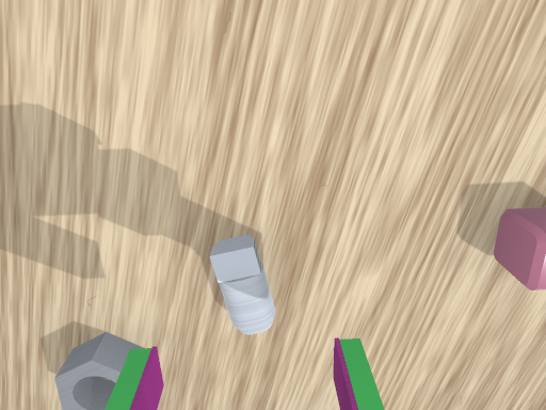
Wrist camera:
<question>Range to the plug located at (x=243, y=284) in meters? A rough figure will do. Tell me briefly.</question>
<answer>The plug located at (x=243, y=284) sits about 0.18 metres away.</answer>
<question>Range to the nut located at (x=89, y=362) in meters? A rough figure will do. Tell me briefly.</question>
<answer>The nut located at (x=89, y=362) sits about 0.19 metres away.</answer>
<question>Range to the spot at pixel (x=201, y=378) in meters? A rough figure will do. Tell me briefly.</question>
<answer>The spot at pixel (x=201, y=378) sits about 0.22 metres away.</answer>
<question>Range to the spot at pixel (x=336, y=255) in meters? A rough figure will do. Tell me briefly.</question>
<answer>The spot at pixel (x=336, y=255) sits about 0.19 metres away.</answer>
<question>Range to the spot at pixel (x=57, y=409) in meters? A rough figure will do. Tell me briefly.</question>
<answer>The spot at pixel (x=57, y=409) sits about 0.23 metres away.</answer>
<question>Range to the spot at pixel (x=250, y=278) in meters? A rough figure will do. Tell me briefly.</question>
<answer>The spot at pixel (x=250, y=278) sits about 0.18 metres away.</answer>
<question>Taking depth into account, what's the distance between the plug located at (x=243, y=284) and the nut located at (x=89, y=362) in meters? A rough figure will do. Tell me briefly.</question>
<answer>Roughly 0.09 metres in a straight line.</answer>
